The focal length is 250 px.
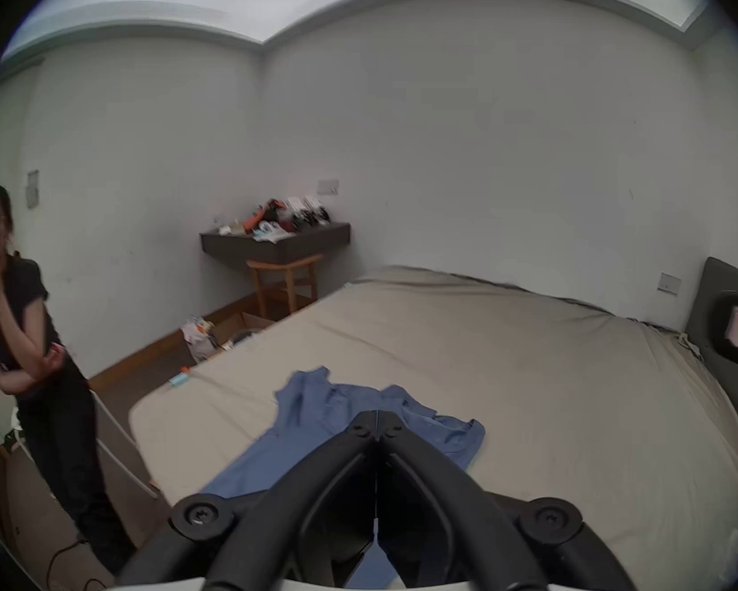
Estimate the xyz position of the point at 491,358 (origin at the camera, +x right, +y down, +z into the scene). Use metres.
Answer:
(0.359, 0.183, 0.677)

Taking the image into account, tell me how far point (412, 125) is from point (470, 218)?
0.61m

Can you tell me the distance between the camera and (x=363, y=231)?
1586 mm

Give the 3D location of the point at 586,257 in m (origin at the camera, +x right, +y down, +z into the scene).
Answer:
(1.103, -0.203, 0.972)

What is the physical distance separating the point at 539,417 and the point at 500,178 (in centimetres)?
110.9

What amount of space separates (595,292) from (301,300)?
188.9 centimetres

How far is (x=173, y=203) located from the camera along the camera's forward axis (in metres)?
1.32

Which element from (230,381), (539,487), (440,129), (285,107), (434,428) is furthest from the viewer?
(285,107)

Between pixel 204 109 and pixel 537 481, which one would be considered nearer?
pixel 537 481

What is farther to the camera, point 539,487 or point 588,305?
point 588,305

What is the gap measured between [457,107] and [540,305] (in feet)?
3.60

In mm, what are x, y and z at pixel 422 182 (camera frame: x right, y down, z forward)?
(291, -623, 1295)

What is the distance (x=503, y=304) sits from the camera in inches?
40.61

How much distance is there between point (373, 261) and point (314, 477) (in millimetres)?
1592

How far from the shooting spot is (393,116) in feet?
4.02

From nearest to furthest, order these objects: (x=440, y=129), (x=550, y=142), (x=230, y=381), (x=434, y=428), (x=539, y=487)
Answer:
(x=539, y=487) < (x=434, y=428) < (x=230, y=381) < (x=550, y=142) < (x=440, y=129)

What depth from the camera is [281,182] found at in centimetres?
177.4

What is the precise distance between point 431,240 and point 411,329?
726 mm

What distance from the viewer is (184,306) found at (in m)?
1.55

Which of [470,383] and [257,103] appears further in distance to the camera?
[257,103]

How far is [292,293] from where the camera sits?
1244 millimetres

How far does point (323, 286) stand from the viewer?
75.68 inches

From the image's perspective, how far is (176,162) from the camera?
124.4cm
